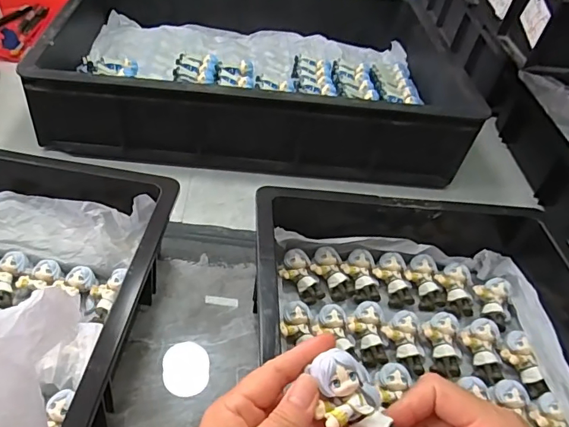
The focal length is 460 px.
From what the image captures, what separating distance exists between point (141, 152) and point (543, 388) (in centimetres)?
52.0

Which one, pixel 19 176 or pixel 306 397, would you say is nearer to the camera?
pixel 306 397

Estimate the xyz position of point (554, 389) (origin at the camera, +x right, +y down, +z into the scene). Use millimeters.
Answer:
(233, 155, 432)

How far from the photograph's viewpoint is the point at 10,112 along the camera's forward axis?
25.70 inches

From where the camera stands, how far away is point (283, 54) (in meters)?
0.834

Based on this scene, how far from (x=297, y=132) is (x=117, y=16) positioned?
477 millimetres

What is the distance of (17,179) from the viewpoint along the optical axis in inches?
19.24

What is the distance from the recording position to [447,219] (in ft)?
1.946

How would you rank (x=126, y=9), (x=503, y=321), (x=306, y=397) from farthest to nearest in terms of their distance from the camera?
(x=126, y=9) → (x=503, y=321) → (x=306, y=397)

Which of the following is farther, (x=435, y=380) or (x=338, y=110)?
(x=338, y=110)

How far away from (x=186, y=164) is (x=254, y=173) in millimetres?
97

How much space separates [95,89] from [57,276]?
236 mm

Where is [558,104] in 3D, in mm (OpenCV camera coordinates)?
(410, -165, 767)

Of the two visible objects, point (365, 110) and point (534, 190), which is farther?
point (534, 190)

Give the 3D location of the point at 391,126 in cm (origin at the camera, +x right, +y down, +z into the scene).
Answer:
(13.1, -10.9, 60.5)

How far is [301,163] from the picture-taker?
642mm

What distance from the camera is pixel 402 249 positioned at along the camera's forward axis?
0.528 meters

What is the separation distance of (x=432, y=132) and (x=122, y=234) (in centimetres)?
40.6

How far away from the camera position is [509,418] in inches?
9.83

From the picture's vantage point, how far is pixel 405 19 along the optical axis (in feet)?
2.767

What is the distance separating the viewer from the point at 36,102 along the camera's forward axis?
21.83 inches

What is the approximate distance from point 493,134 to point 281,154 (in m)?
0.377

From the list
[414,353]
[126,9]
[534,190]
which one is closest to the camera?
[414,353]
